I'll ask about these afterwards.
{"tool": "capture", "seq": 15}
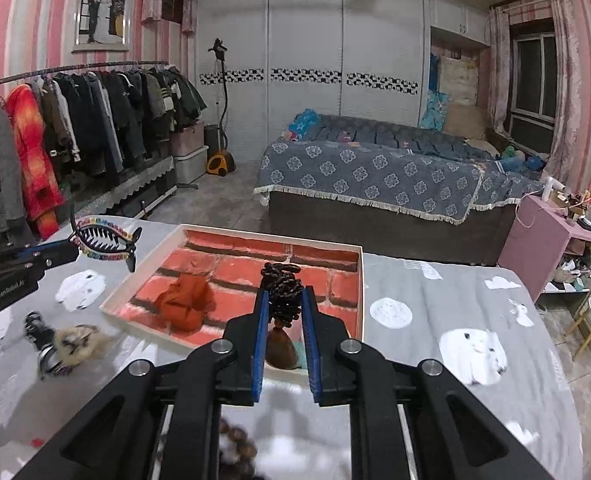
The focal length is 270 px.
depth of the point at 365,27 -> Approximately 2.35 m.
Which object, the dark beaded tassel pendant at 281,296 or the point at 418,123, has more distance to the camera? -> The point at 418,123.
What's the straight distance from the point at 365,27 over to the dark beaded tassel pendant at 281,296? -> Approximately 3.49 m.
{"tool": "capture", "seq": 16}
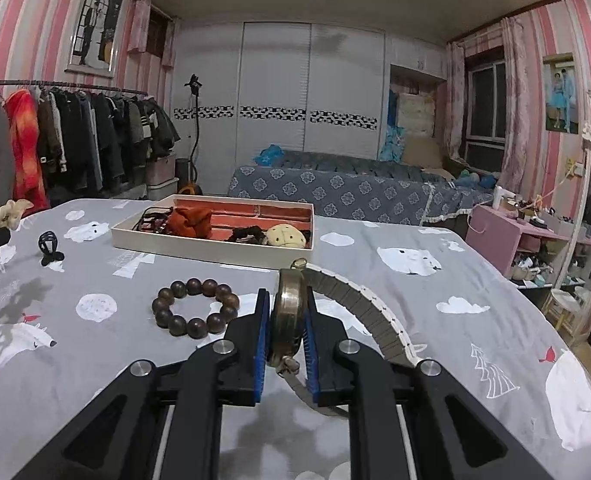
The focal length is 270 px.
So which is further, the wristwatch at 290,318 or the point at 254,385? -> The wristwatch at 290,318.
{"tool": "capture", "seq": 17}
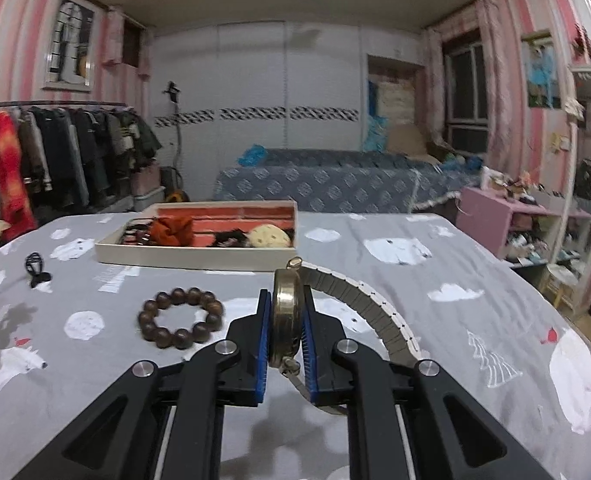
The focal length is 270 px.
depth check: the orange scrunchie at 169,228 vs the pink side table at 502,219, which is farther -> The pink side table.
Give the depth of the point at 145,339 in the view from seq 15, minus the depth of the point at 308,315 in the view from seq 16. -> 0.18 m.
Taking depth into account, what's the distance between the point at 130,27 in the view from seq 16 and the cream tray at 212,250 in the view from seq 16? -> Approximately 3.20 m.
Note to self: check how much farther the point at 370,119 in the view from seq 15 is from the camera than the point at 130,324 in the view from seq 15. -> Approximately 2.69 m.
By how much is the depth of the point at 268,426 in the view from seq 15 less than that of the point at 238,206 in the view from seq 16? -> 0.37 m.
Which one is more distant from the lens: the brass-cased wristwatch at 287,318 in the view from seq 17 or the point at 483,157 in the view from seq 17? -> The point at 483,157 in the view from seq 17.
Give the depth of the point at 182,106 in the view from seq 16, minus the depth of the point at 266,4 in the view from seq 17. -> 0.82 m.
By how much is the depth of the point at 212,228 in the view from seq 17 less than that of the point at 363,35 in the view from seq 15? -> 1.91 m.
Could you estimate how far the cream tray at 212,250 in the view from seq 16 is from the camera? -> Approximately 0.36 m.
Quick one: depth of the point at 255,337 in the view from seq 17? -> Approximately 0.08 m.
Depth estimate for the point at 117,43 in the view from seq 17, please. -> Approximately 1.79 m.
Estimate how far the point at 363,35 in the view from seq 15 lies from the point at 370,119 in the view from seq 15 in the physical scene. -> Approximately 1.10 m.
